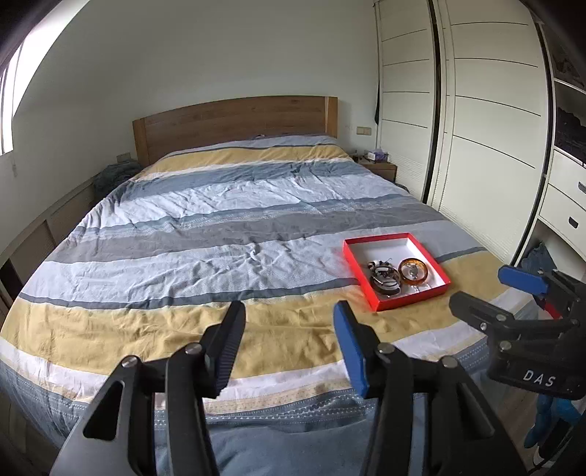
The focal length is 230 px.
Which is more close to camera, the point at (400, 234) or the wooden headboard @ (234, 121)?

point at (400, 234)

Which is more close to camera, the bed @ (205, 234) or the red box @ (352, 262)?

red box

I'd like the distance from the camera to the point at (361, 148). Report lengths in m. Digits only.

2.075

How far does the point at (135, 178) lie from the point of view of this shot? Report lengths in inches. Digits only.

50.1

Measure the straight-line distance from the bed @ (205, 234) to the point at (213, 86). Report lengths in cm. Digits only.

162.7

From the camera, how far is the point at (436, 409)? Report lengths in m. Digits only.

0.044

